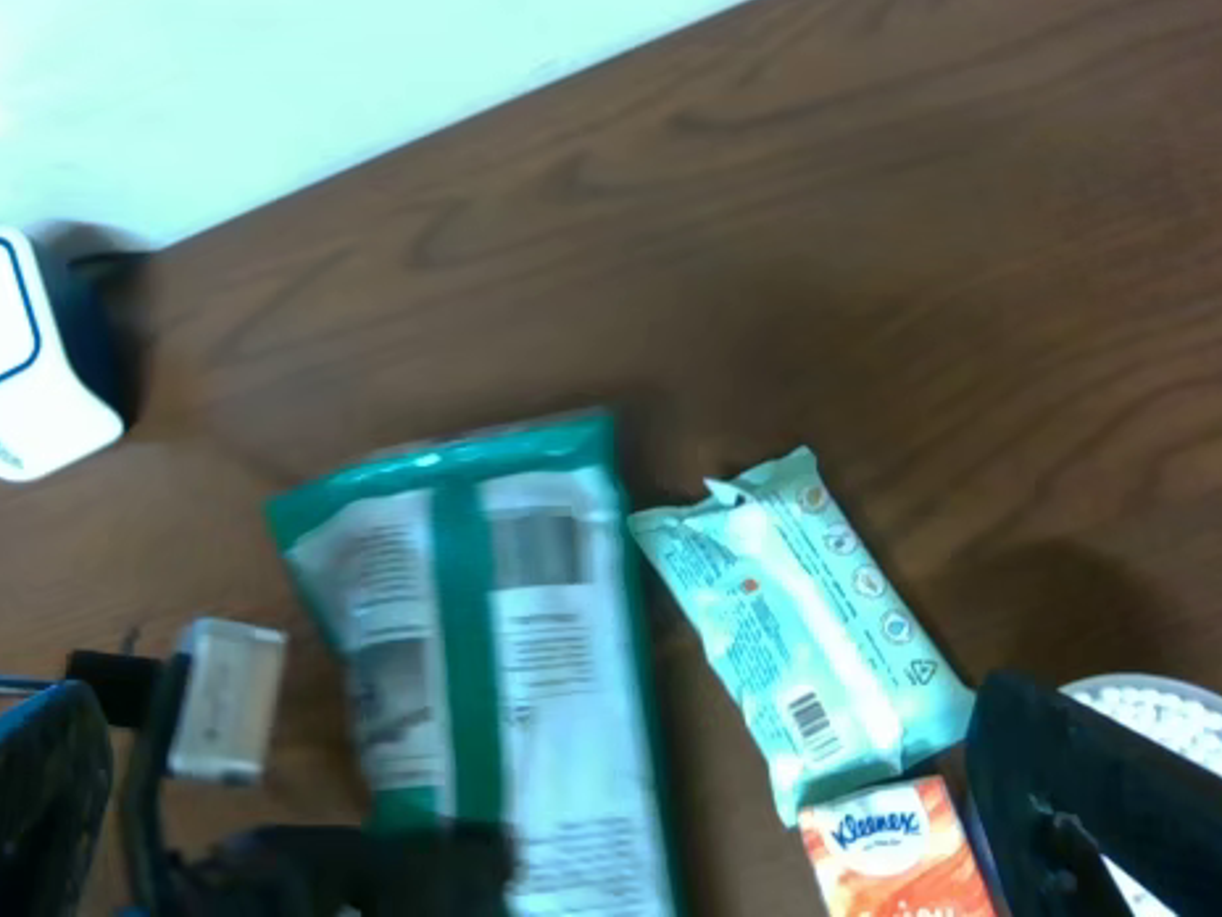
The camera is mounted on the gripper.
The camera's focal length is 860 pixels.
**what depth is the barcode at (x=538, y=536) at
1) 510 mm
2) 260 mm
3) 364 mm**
3

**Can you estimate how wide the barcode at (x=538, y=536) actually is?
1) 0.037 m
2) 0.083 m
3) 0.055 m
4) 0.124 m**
1

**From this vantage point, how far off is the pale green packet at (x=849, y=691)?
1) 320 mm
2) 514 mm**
1

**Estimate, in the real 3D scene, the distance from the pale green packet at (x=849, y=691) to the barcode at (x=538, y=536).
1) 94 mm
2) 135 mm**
2

